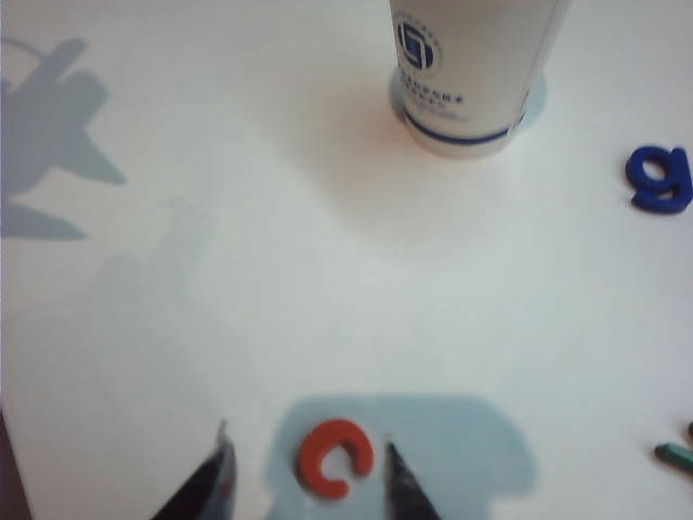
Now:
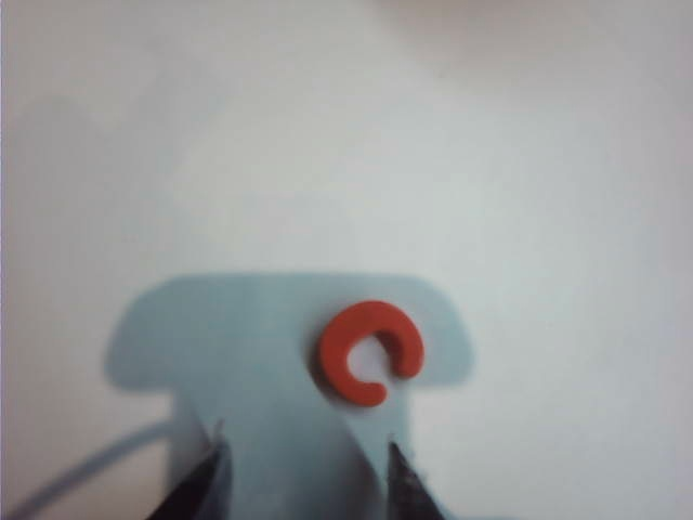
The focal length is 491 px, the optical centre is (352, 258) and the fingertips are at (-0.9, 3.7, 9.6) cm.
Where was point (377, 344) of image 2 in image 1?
[343, 451]
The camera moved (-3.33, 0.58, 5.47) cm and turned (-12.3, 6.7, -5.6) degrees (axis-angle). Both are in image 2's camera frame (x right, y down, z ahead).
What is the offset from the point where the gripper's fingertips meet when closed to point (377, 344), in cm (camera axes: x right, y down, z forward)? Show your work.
Match in image 1: (343, 451)
Lens distortion: small
Without the rotation = (343, 451) rotated by (12.3, -6.7, 5.6) degrees = (274, 334)
Parallax in x = 274 - 377 = -103 px
Pixels from centre = 274 - 352 = -78 px
Depth = (focal length · move right - pixels from centre · move ahead) / parallax = (491 · (-3.33) - (-78) · 5.47) / (-103) = (-1635.03 - (-426.66)) / (-103) = -1208.37 / (-103) = 11.7 cm
Right of the camera = (x - centre x) · depth / focal length = (377 - 352) · 11.7 / 491 = 0.6 cm
Down from the camera = (y - centre y) · depth / focal length = (344 - 258) · 11.7 / 491 = 2.0 cm
Offset = (right, down, depth) - fingertips = (0.6, 2.0, 11.7) - (-0.9, 3.7, 9.6) = (1.5, -1.7, 2.1) cm
Would closing now pinch that exact spot? no
